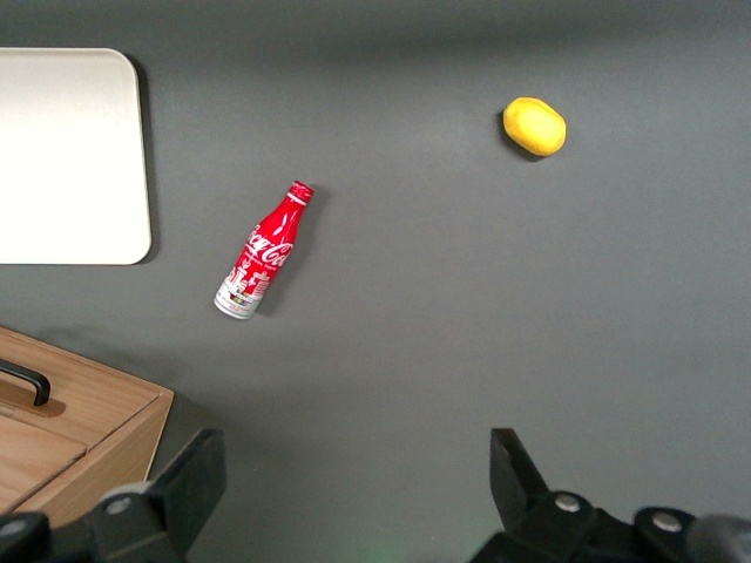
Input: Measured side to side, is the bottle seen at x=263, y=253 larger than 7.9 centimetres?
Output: No.
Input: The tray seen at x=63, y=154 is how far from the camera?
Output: Close to 58.3 centimetres.
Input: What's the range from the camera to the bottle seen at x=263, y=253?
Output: Looks like 54.5 centimetres.
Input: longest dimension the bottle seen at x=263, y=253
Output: Somewhere around 19.0 centimetres.
